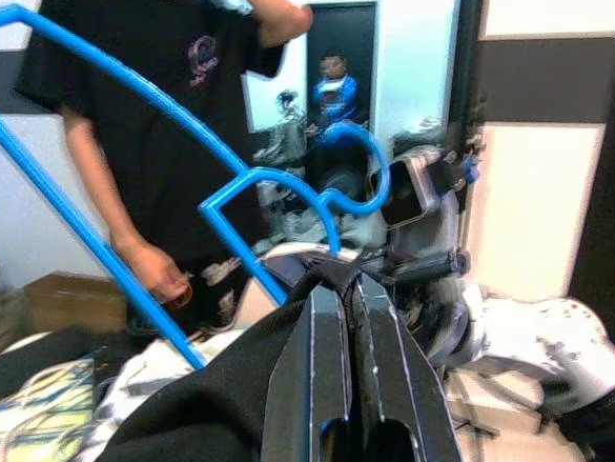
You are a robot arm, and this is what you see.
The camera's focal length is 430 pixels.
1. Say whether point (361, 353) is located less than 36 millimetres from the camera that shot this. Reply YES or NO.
NO
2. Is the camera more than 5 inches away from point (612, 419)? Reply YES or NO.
YES
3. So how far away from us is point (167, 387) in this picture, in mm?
122 millimetres
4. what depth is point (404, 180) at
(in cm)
26.1 centimetres
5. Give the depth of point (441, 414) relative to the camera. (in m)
0.065 metres
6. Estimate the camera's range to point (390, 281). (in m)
0.248 metres
